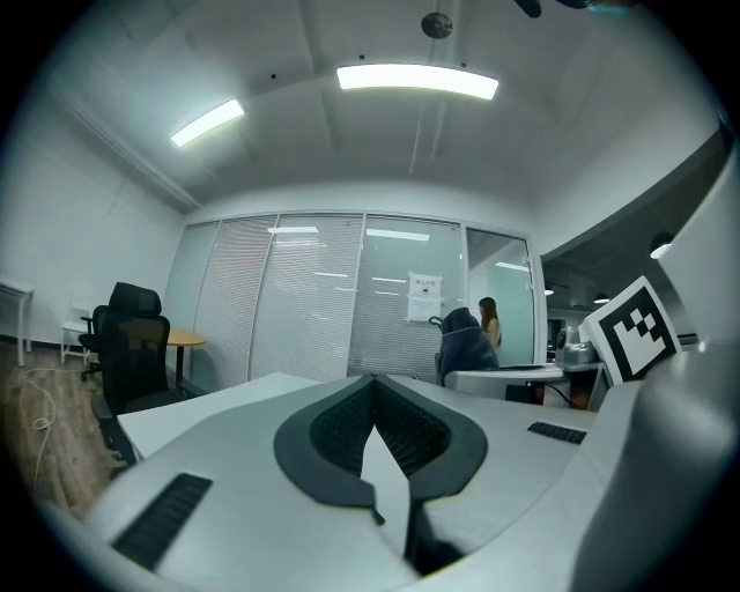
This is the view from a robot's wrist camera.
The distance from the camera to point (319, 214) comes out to 2.04 m.
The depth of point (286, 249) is 1.96 m.
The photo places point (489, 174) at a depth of 2.11 m.
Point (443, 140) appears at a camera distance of 2.02 m.
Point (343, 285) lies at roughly 1.85 m from the camera.
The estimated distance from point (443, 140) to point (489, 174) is 0.87 m.
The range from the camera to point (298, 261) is 1.92 m.
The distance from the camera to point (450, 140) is 2.00 m.
